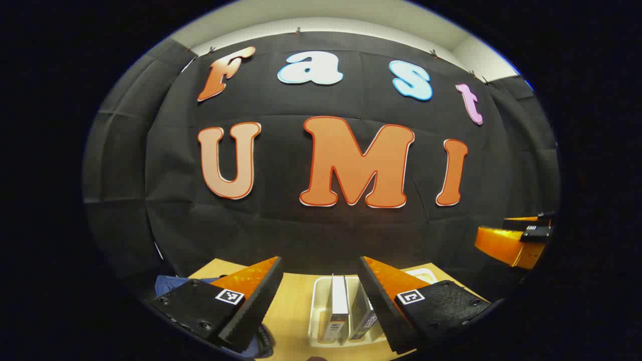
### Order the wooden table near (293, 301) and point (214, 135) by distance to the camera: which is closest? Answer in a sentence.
The wooden table near (293, 301) is nearer.

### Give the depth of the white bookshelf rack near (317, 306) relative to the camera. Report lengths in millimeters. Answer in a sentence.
The depth is 370 mm.

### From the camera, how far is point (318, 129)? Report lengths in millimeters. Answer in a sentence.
Its depth is about 484 mm.

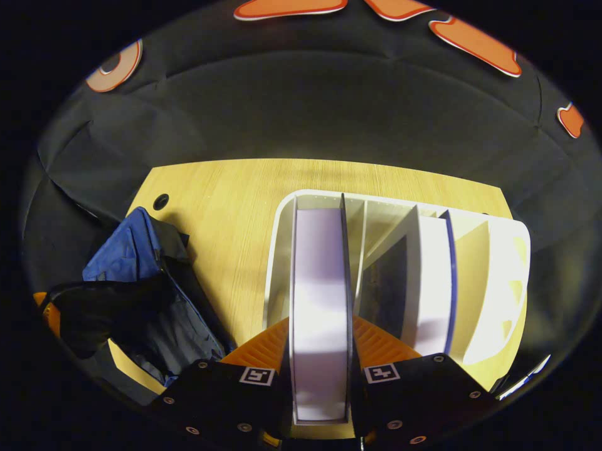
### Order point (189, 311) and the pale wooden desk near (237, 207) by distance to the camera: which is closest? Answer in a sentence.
Point (189, 311) is nearer.

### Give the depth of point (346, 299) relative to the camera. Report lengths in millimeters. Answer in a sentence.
The depth is 112 mm.

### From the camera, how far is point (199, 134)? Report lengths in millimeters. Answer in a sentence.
Its depth is about 388 mm.

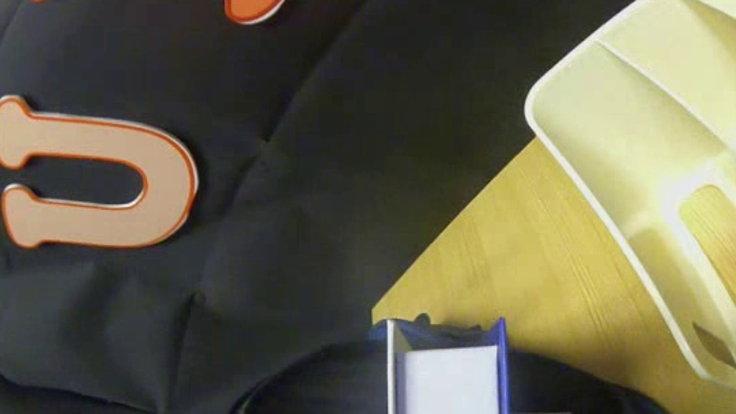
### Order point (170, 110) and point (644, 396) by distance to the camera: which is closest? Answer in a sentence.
Point (644, 396) is nearer.

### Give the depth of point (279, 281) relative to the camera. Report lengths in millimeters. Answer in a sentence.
The depth is 763 mm.

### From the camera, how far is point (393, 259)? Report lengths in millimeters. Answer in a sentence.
Its depth is about 764 mm.

